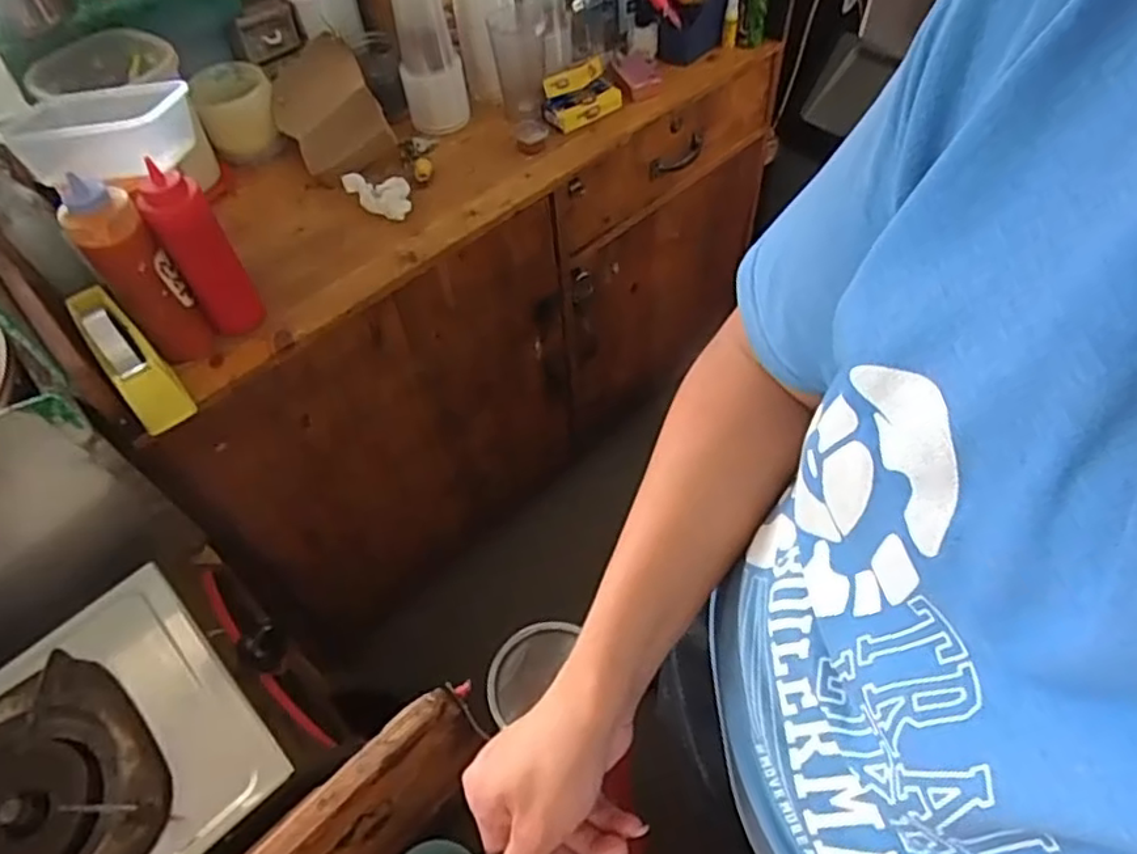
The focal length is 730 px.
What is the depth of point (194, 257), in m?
0.82
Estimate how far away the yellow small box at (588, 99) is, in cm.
111.5
